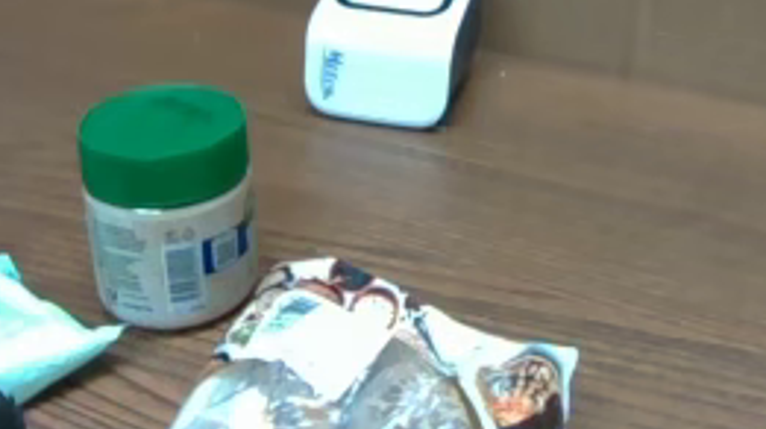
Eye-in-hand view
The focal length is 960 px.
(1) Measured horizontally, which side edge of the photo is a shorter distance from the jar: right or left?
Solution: left
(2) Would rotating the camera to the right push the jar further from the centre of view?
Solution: yes
